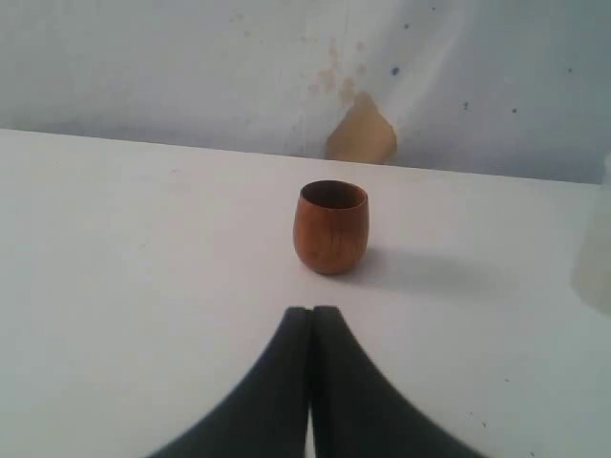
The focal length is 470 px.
Please tell me the depth of point (51, 343) as seen from the camera. Measure in inches. Answer in JSON. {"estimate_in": 14.2}
Could you check which is nearer to the camera, point (24, 95) or point (286, 408)? Answer in JSON. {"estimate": "point (286, 408)"}
Which one is less deep in the scene, point (486, 315) or point (291, 51)? Answer in JSON. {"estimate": "point (486, 315)"}
